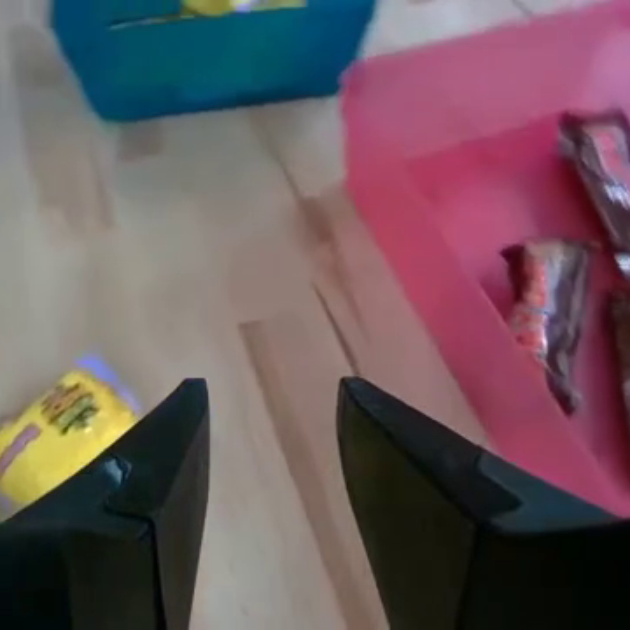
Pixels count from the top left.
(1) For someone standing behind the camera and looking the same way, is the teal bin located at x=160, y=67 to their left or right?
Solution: left
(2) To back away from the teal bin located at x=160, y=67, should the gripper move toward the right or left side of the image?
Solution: right
